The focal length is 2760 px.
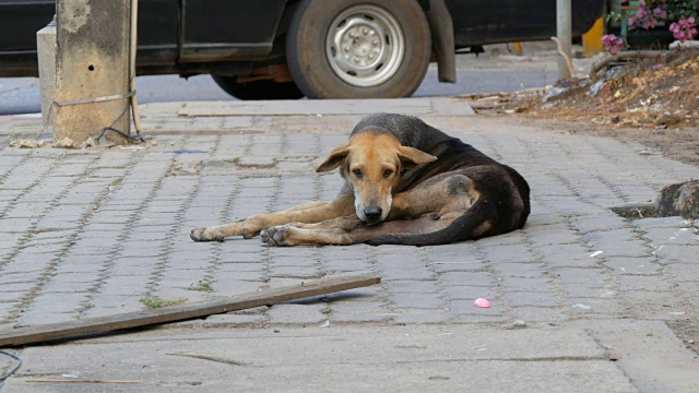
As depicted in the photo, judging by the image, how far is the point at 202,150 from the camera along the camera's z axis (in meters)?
20.5

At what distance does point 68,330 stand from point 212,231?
3956 mm

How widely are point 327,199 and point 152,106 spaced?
32.5ft

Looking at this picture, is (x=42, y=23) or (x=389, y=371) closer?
(x=389, y=371)

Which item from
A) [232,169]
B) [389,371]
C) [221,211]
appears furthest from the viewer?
[232,169]

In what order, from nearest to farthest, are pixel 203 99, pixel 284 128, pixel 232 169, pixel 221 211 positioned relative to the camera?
1. pixel 221 211
2. pixel 232 169
3. pixel 284 128
4. pixel 203 99

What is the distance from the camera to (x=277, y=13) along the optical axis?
2508cm

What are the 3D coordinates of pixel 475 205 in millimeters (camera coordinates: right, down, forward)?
(622, 46, 13602)

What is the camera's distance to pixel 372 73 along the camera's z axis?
86.3 feet

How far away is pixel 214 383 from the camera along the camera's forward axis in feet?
29.6

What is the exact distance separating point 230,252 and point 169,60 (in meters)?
11.5

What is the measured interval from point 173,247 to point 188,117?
10.8 m

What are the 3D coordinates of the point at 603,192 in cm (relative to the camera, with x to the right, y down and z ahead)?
(153, -2, 1659)

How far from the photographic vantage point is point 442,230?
13547 mm

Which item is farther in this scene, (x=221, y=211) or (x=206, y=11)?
(x=206, y=11)

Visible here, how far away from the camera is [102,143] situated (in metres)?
20.9

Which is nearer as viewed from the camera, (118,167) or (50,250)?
(50,250)

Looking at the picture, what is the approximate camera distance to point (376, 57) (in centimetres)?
2609

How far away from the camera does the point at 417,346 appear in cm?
988

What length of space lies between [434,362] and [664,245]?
155 inches

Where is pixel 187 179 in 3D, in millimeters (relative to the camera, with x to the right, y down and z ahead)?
(-1058, -110, 18000)

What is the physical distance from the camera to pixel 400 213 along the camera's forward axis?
14.2 meters

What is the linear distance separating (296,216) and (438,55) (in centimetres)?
1227
